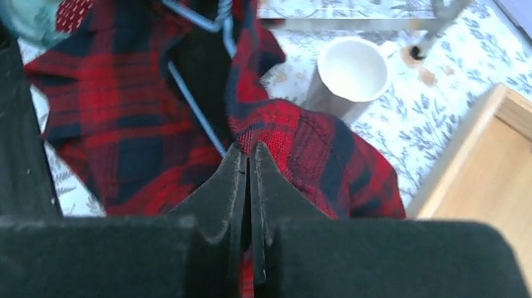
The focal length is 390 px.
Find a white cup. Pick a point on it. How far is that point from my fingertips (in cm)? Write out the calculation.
Where the fingertips would meet: at (249, 152), depth ≈ 14.9 cm
White cup: at (350, 77), depth ≈ 43.2 cm
Ahead = object depth - fingertip depth = 43.2 - 14.9 = 28.3 cm
Right of the fingertips ≈ 10.9 cm
Down from the fingertips ≈ -4.7 cm
Distance = √(ahead² + right² + down²) = √(28.3² + 10.9² + (-4.7)²) = 30.7 cm
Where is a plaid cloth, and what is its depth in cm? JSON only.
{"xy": [133, 141], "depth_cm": 37.3}
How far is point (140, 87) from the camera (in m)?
0.39
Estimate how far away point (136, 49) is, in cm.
39.2
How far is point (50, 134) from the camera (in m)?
0.38
